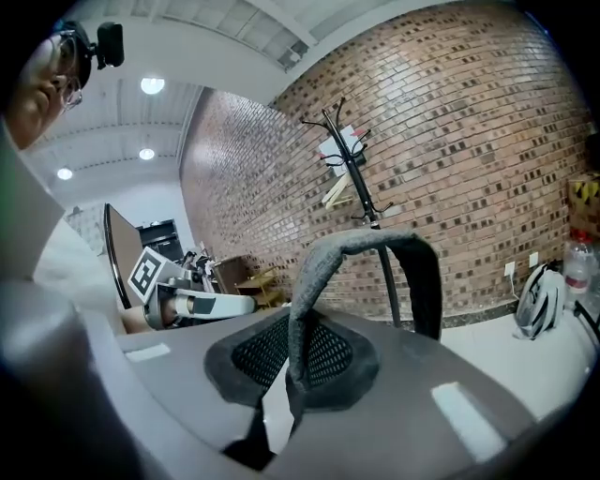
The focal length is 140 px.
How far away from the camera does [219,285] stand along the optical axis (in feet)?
6.412

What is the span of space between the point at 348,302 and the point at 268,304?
95.0 cm

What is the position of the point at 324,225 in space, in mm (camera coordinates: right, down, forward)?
(206, -113, 1189)

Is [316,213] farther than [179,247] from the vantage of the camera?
No

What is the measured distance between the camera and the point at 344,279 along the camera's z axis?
3.902 feet

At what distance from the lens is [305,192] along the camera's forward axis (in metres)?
1.233

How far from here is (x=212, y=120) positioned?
82.38 inches

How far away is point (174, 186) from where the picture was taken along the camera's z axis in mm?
4557

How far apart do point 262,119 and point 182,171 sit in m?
5.439

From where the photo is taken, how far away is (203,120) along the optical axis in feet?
7.801

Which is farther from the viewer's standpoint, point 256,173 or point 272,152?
point 256,173

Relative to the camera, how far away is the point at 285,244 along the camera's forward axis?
155.0cm

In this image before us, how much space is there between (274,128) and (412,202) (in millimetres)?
1450

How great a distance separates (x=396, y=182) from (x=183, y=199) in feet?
22.552

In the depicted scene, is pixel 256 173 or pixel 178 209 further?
pixel 178 209

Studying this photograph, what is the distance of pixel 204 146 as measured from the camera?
248.2 centimetres

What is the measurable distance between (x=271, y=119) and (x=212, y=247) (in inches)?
126.93

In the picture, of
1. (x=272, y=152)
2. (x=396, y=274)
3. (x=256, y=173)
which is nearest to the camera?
(x=396, y=274)

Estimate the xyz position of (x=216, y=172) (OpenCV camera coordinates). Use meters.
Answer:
(-1.586, -1.254, 2.291)

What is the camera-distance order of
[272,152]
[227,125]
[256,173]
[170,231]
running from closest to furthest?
[272,152]
[256,173]
[227,125]
[170,231]

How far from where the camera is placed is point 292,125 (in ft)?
3.674

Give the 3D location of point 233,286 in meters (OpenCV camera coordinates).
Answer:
(-0.995, 0.713, 1.946)

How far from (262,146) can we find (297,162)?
572 mm
